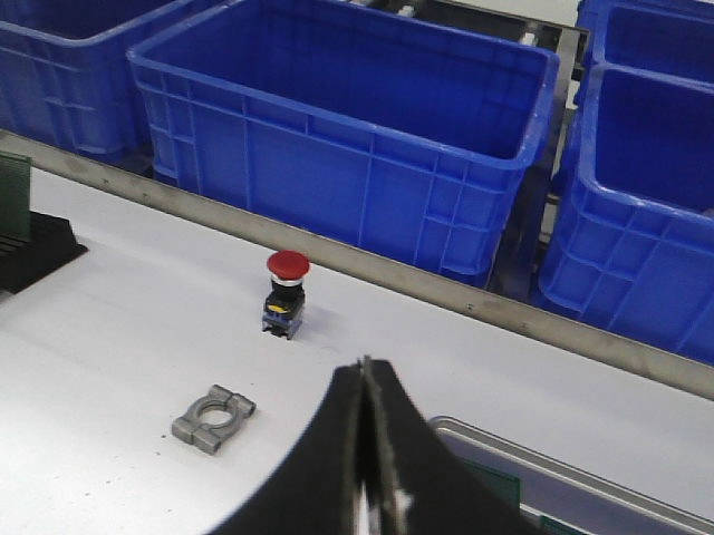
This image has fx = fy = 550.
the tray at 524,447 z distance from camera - 0.440 meters
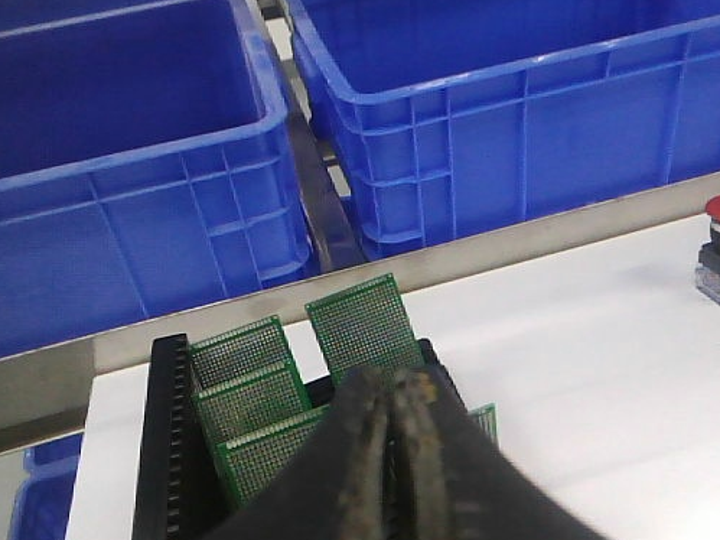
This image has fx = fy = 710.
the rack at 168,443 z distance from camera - 0.364 meters
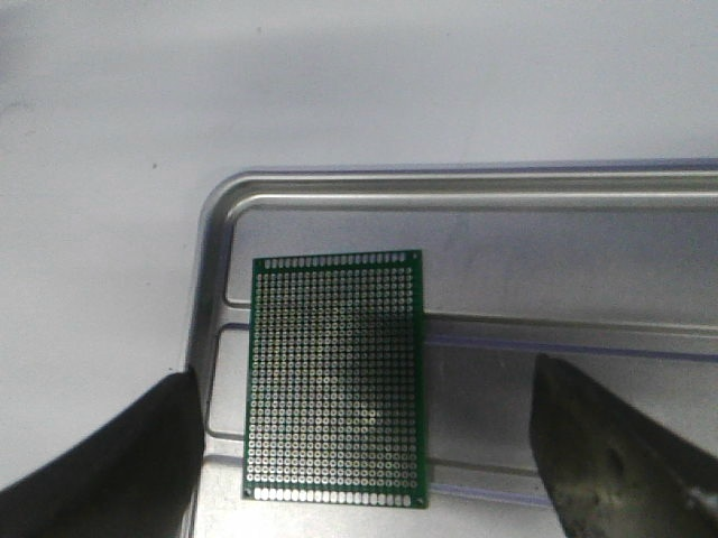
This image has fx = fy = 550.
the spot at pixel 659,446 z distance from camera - 0.079 meters
